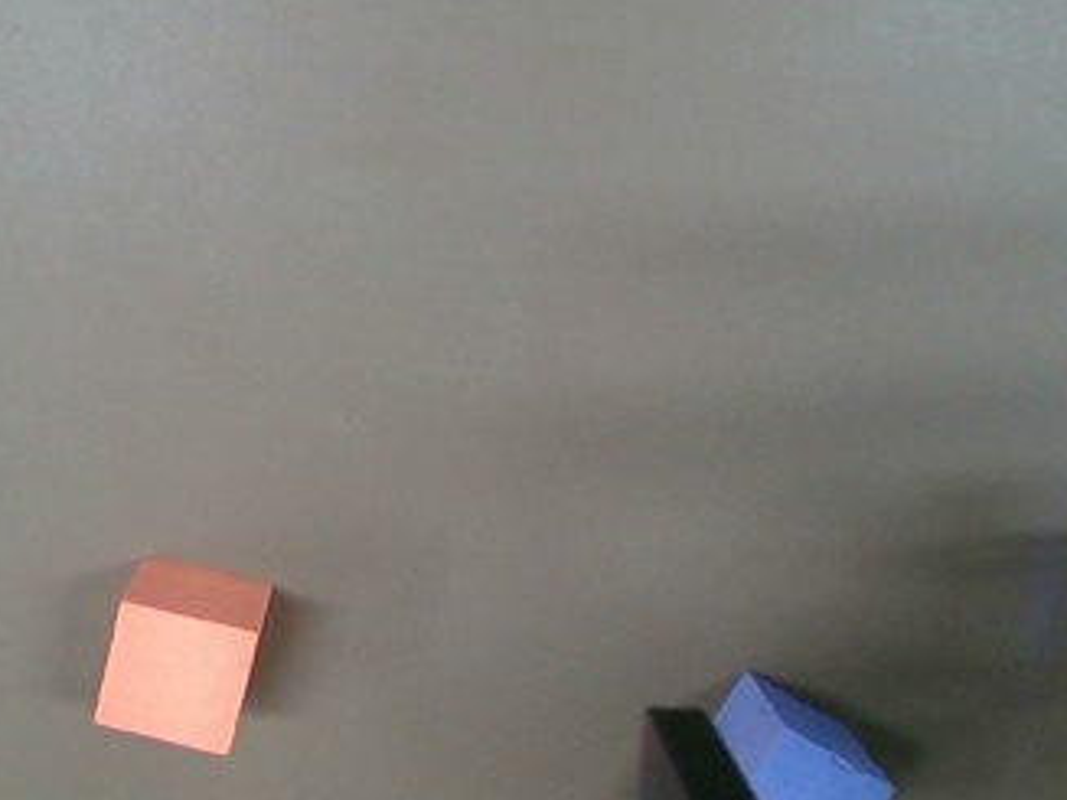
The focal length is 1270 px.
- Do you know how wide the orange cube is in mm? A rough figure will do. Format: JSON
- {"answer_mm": 60}
